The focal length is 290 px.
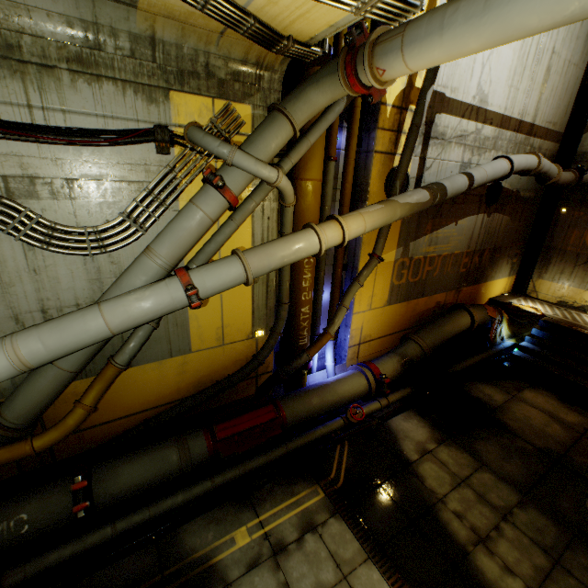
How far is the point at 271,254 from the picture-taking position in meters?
4.77

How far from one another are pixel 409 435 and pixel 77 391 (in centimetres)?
677

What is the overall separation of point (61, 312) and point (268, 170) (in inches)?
154

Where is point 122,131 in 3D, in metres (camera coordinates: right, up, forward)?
(-2.42, 2.29, 4.15)

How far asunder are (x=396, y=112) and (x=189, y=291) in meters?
6.06

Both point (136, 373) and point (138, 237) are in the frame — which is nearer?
point (138, 237)

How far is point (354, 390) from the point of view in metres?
7.19

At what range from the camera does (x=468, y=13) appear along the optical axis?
2.70 metres

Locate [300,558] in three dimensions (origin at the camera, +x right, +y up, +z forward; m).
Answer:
(0.10, -3.99, 4.44)

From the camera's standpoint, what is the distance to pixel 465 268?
1038cm

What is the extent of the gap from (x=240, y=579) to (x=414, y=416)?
499 cm

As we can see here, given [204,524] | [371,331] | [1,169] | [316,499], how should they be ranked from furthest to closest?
[371,331] > [316,499] > [204,524] > [1,169]

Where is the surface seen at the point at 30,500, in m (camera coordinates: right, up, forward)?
(-3.84, -3.01, 4.29)

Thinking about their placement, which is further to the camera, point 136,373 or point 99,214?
point 136,373

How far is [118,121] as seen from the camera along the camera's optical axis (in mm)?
4152

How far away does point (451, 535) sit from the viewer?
4836mm

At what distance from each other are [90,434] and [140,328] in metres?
2.52

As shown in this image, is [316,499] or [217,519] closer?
[217,519]

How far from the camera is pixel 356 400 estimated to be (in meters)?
7.32

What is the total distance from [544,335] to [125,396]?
12513mm

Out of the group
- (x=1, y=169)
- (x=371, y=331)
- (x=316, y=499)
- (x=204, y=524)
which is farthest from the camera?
(x=371, y=331)

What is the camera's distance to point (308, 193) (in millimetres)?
5828

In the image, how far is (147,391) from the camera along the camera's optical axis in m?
5.72
